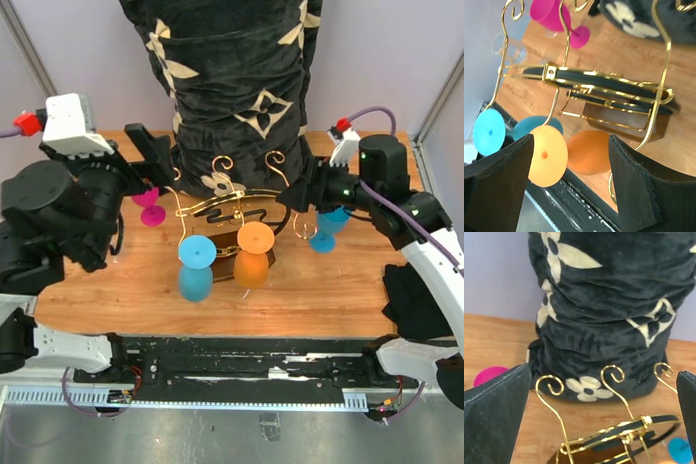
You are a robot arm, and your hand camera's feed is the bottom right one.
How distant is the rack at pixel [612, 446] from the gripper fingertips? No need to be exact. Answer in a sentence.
The gap is 37 cm.
